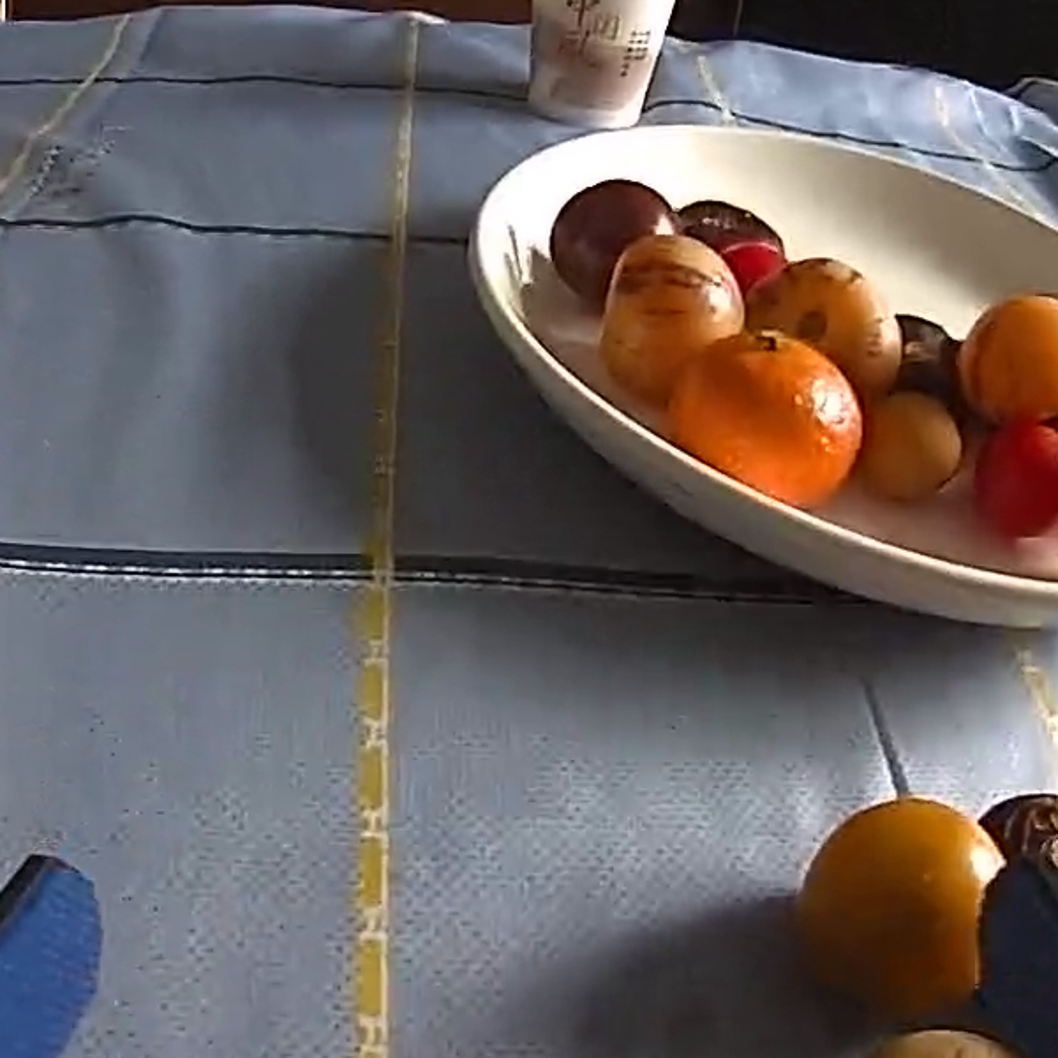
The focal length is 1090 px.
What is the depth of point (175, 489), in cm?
25.0
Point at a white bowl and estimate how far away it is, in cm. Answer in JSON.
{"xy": [938, 245], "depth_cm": 39.1}
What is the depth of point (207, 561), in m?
0.235
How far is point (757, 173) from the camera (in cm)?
39.1
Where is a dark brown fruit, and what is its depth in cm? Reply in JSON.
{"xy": [616, 214], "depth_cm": 30.1}
